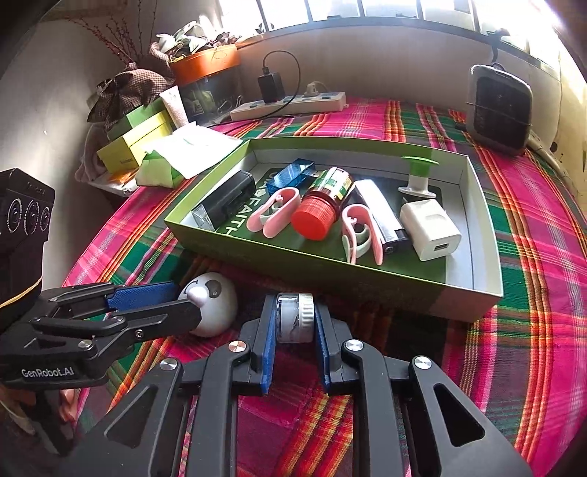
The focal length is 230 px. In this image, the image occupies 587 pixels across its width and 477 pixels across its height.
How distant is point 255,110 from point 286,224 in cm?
37.8

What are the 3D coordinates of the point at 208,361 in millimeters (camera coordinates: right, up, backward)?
(-30, -41, -69)

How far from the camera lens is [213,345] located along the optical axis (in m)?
0.131

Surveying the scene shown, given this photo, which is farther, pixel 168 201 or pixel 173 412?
pixel 168 201

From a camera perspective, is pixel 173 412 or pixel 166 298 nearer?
pixel 173 412

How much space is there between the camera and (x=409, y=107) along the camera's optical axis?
36.1 cm

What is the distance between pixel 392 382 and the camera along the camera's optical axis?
0.205 ft

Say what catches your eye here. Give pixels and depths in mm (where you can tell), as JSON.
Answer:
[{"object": "plaid cloth", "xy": [532, 294]}, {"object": "white charger", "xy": [429, 229], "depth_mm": 127}]

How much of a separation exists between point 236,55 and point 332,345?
2.474ft

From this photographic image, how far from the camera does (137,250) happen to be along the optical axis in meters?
0.217

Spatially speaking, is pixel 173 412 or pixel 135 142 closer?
pixel 173 412

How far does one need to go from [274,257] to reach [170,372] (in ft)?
0.284

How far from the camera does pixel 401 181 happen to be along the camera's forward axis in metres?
0.195

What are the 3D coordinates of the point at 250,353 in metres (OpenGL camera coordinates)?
(-0.016, -0.041, -0.077)

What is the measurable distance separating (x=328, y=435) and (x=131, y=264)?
0.243m

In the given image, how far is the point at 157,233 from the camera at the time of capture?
22.8 cm

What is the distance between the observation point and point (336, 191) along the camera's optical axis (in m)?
0.158

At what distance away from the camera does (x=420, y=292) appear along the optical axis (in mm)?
100
